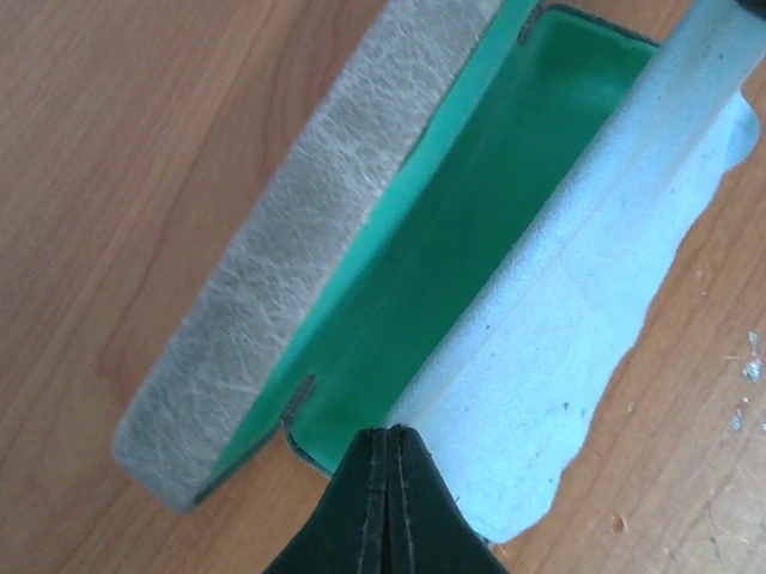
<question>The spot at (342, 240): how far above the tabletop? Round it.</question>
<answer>8 centimeters</answer>
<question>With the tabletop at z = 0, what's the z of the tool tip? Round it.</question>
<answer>5 centimeters</answer>
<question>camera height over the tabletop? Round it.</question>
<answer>15 centimeters</answer>
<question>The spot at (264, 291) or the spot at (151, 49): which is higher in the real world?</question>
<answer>the spot at (264, 291)</answer>
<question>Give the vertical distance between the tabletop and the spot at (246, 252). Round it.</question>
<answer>8 centimeters</answer>
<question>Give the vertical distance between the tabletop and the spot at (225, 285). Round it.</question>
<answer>8 centimeters</answer>
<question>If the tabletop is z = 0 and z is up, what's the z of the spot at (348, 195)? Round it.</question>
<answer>8 centimeters</answer>
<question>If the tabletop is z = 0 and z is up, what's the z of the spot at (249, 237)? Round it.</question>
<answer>8 centimeters</answer>
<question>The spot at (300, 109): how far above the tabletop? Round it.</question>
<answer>0 centimeters</answer>
